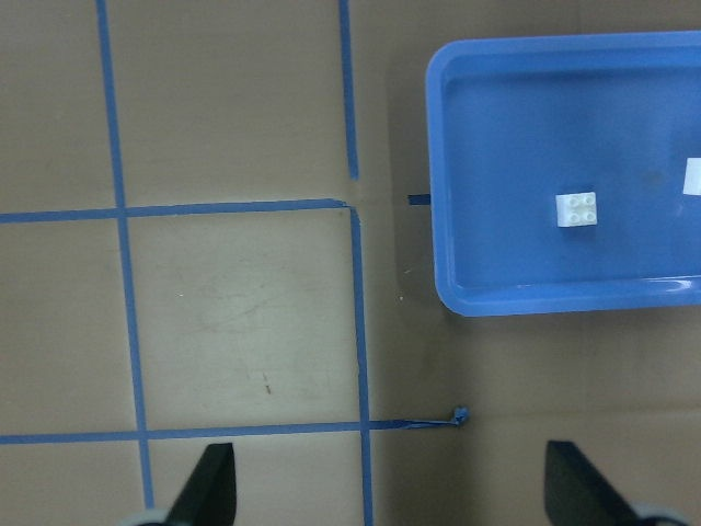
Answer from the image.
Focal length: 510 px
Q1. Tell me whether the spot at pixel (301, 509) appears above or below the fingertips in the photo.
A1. The spot at pixel (301, 509) appears below the fingertips in the photo.

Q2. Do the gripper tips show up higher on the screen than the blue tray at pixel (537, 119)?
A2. No.

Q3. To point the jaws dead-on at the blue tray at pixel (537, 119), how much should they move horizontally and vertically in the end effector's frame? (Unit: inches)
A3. It's 6.5 in to the right and 6.3 in up in the gripper's frame.

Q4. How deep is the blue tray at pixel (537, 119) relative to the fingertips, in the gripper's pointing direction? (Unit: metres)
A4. 0.362 m or so.

